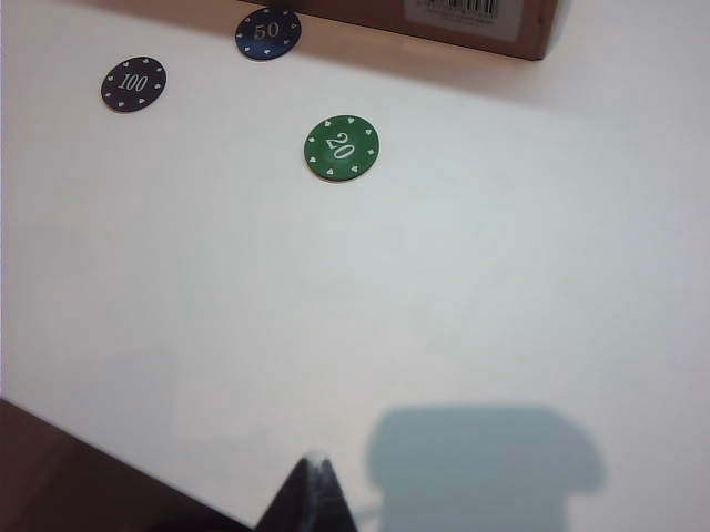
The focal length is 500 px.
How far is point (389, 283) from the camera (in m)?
0.23
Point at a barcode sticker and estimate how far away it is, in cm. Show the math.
Location: (494, 19)
Edges: (408, 21), (520, 21)
Size in the image = 520 − 408 = 112 px
Real size ≈ 5.9 cm
Distance from the camera = focal length × real size ÷ size in the image = 500 × 5.9 ÷ 112 = 26.3 cm
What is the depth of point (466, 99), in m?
0.26
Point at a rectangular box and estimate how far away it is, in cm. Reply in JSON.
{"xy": [514, 28], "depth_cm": 25.0}
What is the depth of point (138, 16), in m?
0.32
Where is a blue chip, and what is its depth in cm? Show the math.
Location: (270, 32)
Edges: (236, 41), (300, 25)
Size in the image = √((300 − 236)² + (41 − 25)²) = 66 px
Real size ≈ 3.8 cm
Distance from the camera = focal length × real size ÷ size in the image = 500 × 3.8 ÷ 66 = 28.8 cm
